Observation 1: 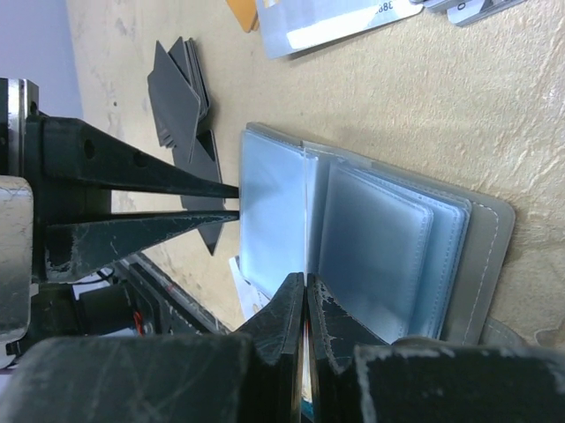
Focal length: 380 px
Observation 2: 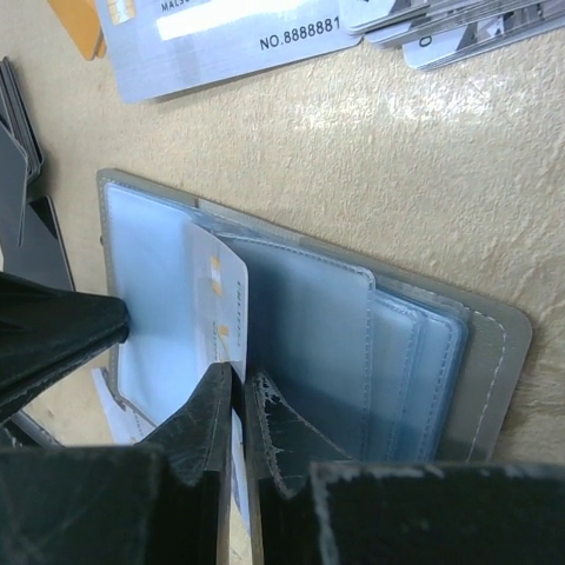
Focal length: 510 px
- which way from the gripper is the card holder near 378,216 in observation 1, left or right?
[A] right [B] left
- [A] right
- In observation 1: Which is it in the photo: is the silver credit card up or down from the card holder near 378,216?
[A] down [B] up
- [B] up
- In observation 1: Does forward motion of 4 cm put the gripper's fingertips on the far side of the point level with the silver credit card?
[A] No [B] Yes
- [A] No
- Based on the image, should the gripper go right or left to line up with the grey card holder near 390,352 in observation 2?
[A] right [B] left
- [A] right
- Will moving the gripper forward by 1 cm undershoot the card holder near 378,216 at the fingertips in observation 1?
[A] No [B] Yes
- [B] Yes
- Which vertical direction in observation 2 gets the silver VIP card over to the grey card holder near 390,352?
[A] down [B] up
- [A] down
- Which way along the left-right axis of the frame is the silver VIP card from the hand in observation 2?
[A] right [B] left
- [B] left
